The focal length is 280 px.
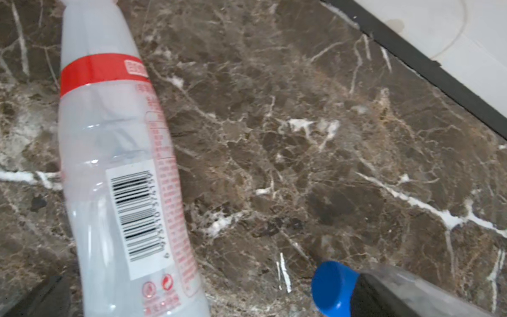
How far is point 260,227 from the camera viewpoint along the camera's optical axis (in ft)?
0.68

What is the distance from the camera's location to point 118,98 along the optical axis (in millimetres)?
126

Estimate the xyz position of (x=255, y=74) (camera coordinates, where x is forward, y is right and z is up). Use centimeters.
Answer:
(20.6, 0.0, 5.8)

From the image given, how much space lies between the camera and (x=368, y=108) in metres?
0.25

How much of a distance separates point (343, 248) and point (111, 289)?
17.2 cm

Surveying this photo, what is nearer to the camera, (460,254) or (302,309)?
(302,309)

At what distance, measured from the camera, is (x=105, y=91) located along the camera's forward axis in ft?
0.41

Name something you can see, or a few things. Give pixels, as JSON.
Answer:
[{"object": "red-capped clear bottle", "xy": [113, 140]}]

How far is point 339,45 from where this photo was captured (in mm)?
237

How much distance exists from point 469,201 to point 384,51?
0.15 meters

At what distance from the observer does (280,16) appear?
0.21m

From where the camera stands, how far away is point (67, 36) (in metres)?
0.13

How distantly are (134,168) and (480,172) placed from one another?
1.017 ft

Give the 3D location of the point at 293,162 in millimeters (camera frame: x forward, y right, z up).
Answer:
(218, 27, -2)

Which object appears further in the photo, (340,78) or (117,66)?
(340,78)

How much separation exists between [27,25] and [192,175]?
0.13 m

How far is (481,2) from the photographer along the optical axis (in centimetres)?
24.4

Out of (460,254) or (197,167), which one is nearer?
(197,167)
